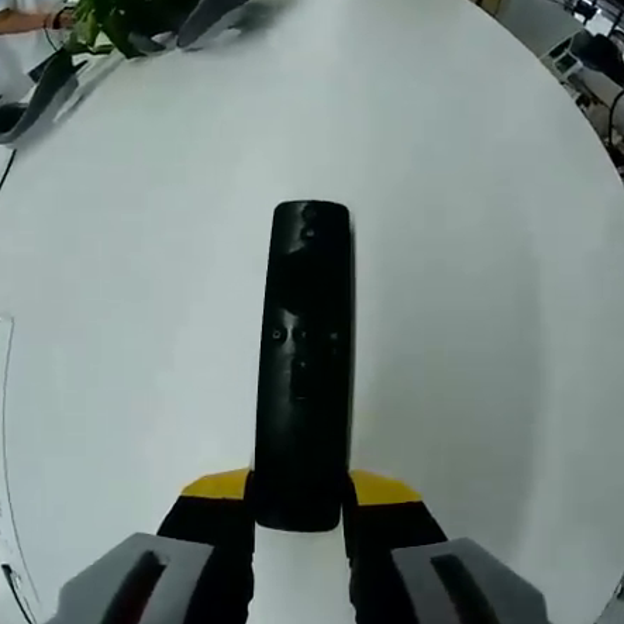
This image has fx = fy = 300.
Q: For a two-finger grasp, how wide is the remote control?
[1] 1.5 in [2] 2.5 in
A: 1
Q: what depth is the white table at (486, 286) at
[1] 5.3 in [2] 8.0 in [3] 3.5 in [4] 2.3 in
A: 1
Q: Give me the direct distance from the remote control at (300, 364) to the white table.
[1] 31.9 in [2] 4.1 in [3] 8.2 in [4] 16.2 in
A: 2
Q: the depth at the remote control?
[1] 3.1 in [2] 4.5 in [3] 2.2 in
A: 2
